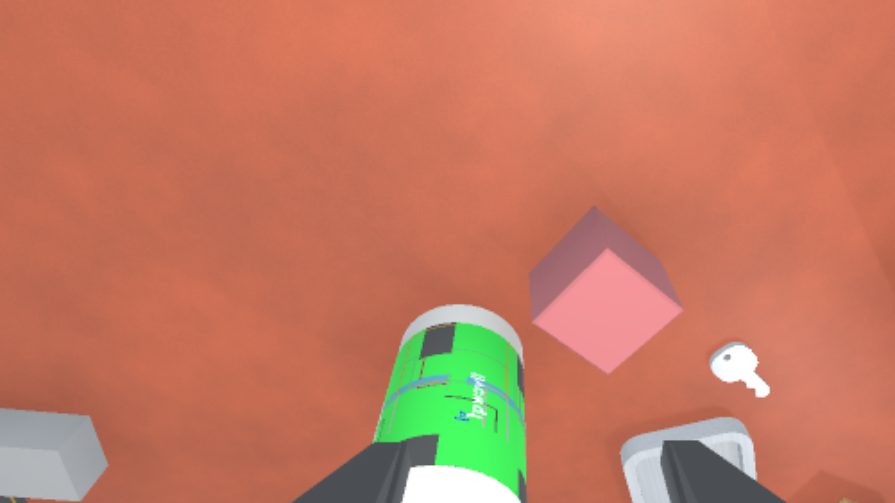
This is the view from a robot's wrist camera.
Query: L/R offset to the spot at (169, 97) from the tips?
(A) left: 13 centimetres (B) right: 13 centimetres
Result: (A) left: 13 centimetres
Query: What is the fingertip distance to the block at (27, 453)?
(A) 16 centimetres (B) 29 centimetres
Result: (B) 29 centimetres
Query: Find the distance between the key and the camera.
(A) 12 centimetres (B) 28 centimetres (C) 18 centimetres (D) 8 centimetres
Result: (B) 28 centimetres
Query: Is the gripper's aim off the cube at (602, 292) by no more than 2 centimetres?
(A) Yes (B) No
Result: (B) No
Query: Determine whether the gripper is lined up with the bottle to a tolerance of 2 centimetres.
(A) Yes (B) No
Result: (B) No
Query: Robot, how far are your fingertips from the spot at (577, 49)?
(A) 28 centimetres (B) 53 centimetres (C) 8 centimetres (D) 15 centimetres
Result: (D) 15 centimetres
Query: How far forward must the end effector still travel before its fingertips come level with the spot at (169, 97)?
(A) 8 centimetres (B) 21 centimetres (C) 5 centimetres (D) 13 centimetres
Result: (D) 13 centimetres
